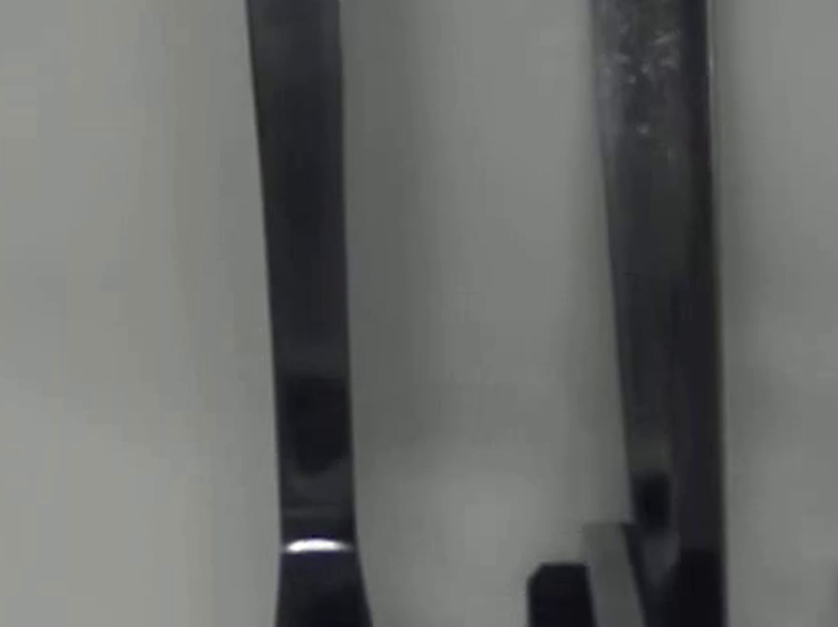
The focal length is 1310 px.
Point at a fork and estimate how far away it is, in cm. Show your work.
Pixel: (661, 153)
Edge pixels: (609, 244), (716, 239)
Size in pixels = √((716 − 609)² + (244 − 239)²) = 107 px
Actual size ≈ 1.3 cm
Distance = focal length × actual size ÷ size in pixels = 1310 × 1.3 ÷ 107 = 15.9 cm
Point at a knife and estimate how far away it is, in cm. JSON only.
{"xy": [303, 153], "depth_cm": 16.0}
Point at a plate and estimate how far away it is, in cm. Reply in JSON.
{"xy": [27, 381], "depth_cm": 17.2}
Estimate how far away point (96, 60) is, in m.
0.170
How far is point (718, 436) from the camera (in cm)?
16.3
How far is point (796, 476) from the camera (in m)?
0.169
